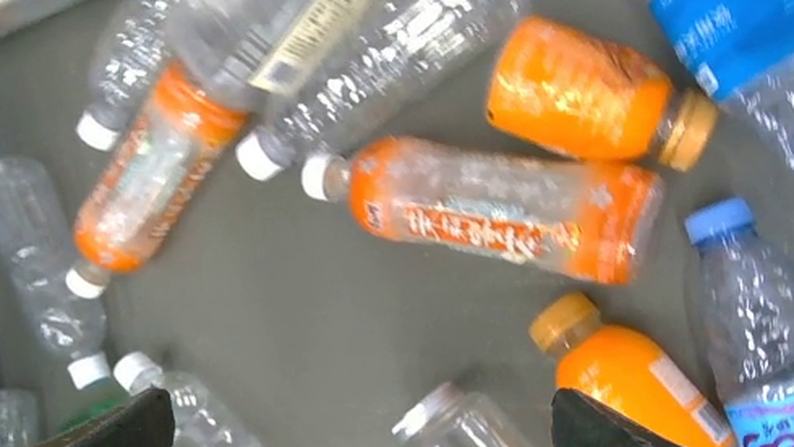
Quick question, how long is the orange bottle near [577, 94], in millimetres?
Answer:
114
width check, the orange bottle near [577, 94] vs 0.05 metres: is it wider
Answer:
Yes.
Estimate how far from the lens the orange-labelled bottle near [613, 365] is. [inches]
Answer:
13.4
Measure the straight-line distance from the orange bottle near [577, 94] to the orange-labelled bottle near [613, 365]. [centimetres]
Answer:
14.4
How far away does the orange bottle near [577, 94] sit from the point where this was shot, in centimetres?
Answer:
32.7
